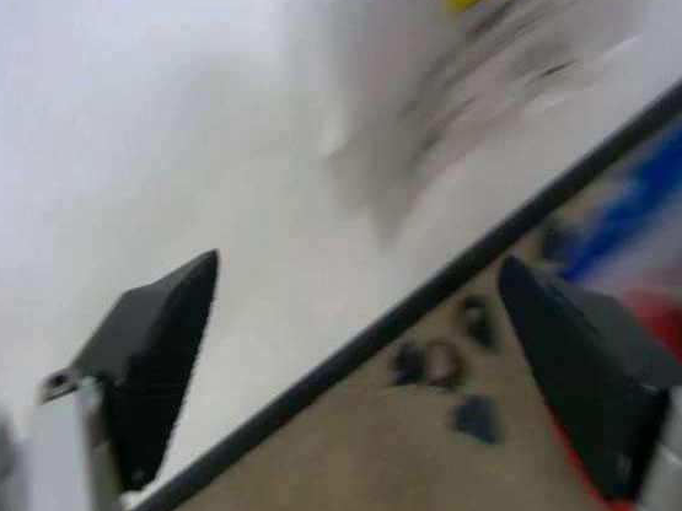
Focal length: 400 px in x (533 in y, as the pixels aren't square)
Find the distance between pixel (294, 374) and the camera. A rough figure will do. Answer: 53 cm
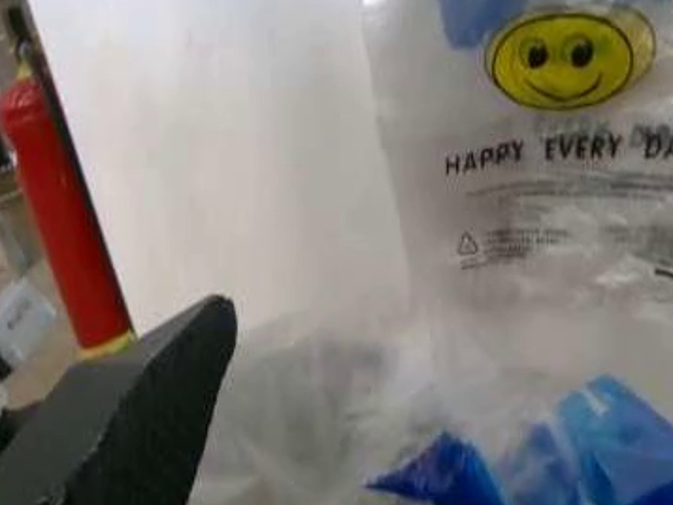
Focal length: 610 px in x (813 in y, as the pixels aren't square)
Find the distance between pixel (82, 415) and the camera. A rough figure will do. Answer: 9 cm
